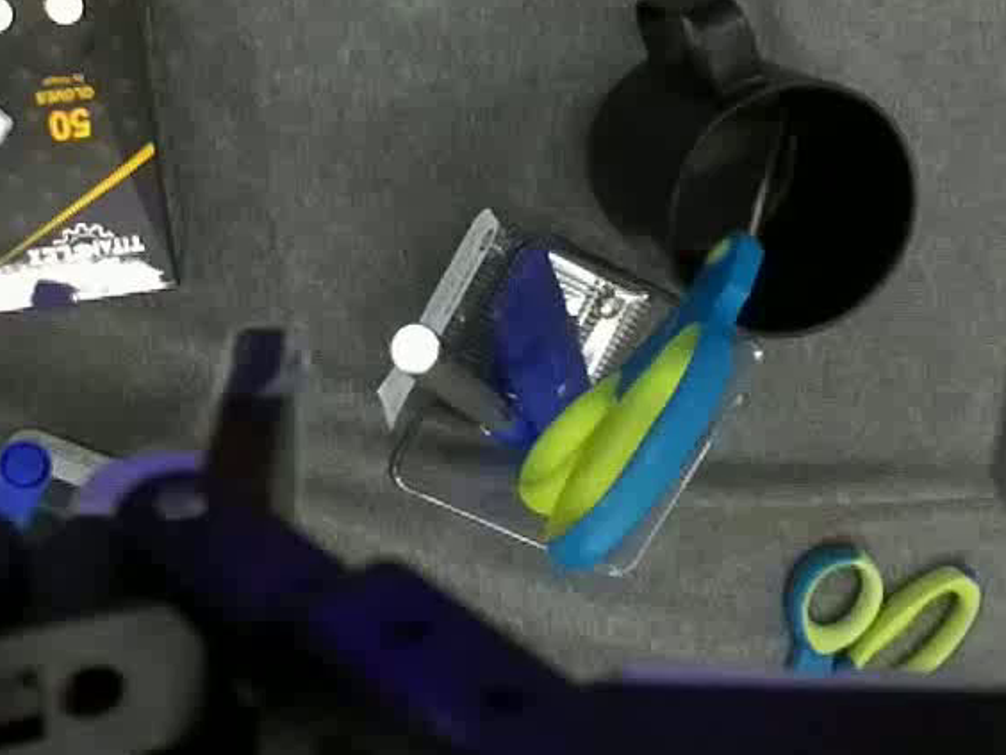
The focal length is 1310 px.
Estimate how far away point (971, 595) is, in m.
0.573
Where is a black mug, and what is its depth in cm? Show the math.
Pixel: (799, 157)
Endpoints: (622, 80), (889, 272)
Apparent span = √((889 - 622)² + (272 - 80)²) = 329 px
Physical span ≈ 11.5 cm
Distance from the camera = focal length × physical span / apparent span = 1310 × 11.5 / 329 = 45.8 cm
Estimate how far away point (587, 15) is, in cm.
48.3
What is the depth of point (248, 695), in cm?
9.9
